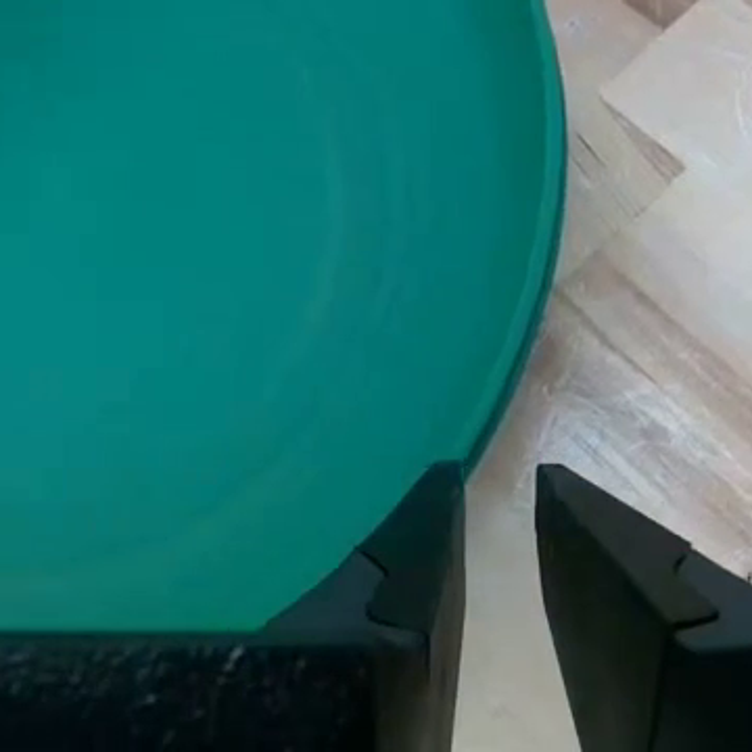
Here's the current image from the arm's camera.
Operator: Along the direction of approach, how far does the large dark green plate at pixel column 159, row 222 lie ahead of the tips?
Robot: Still 8.0 centimeters.
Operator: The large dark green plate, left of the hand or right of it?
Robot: I'd say left.
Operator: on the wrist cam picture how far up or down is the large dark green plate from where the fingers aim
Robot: Roughly 3.3 centimeters up.
